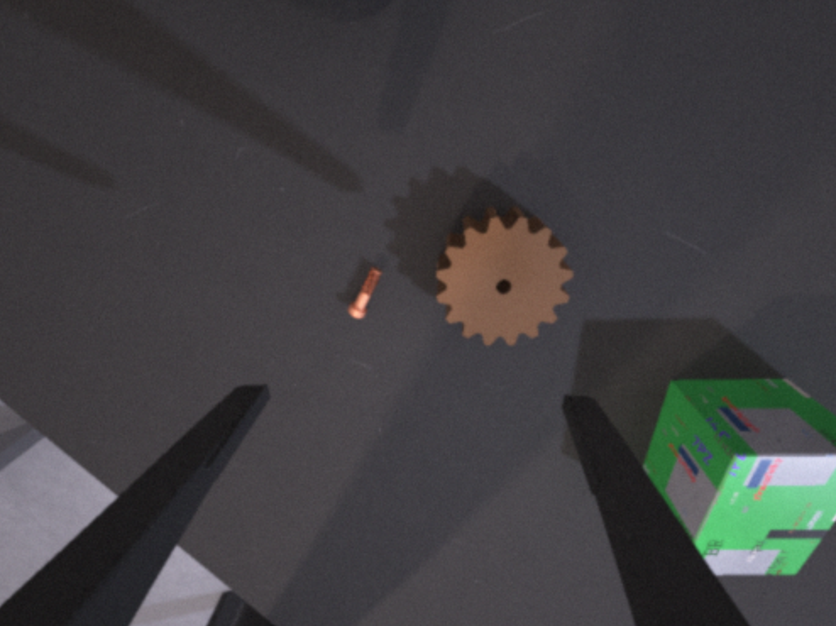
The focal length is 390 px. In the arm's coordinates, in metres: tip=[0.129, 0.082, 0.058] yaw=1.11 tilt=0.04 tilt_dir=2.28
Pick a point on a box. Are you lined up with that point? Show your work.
Box: pixel (755, 471)
Going straight down, the gripper lands at: (428, 300)
Gap right in the image ≈ 0.133 m
Gap up in the image ≈ -0.048 m
Image right, in the arm's axes = (cos(yaw), sin(yaw)) = (cos(1.11), sin(1.11)) = (0.445, 0.896)
Image up, in the arm's axes = (-sin(yaw), cos(yaw)) = (-0.896, 0.445)
Move = gap right * image right + gap up * image up = 0.133 * (0.445, 0.896) + (-0.048) * (-0.896, 0.445) = (0.102, 0.098) m
Target = tip + move = (0.129, 0.082) + (0.102, 0.098) = (0.231, 0.180) m
Distance to move = sqrt(0.102^2 + 0.098^2) = 0.141 m
Lined up (within 0.02 m)? 0.141 >= 0.02, so no
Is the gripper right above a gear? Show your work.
Gear: pixel (496, 263)
Going straight down, the gripper lands at: (428, 300)
Gap right in the image ≈ 0.027 m
Gap up in the image ≈ 0.025 m
Image right, in the arm's axes = (cos(yaw), sin(yaw)) = (cos(1.11), sin(1.11)) = (0.445, 0.896)
Image up, in the arm's axes = (-sin(yaw), cos(yaw)) = (-0.896, 0.445)
Move = gap right * image right + gap up * image up = 0.027 * (0.445, 0.896) + 0.025 * (-0.896, 0.445) = (-0.010, 0.035) m
Target = tip + move = (0.129, 0.082) + (-0.010, 0.035) = (0.119, 0.117) m
Distance to move = sqrt((-0.010)^2 + 0.035^2) = 0.036 m
Lined up (within 0.02 m)? 0.036 >= 0.02, so no
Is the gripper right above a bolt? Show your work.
Bolt: pixel (364, 293)
Going straight down, the gripper lands at: (428, 300)
Gap right in the image ≈ -0.027 m
Gap up in the image ≈ 0.005 m
Image right, in the arm's axes = (cos(yaw), sin(yaw)) = (cos(1.11), sin(1.11)) = (0.445, 0.896)
Image up, in the arm's axes = (-sin(yaw), cos(yaw)) = (-0.896, 0.445)
Move = gap right * image right + gap up * image up = -0.027 * (0.445, 0.896) + 0.005 * (-0.896, 0.445) = (-0.016, -0.022) m
Target = tip + move = (0.129, 0.082) + (-0.016, -0.022) = (0.113, 0.060) m
Distance to move = sqrt((-0.016)^2 + (-0.022)^2) = 0.027 m
Lined up (within 0.02 m)? 0.027 >= 0.02, so no
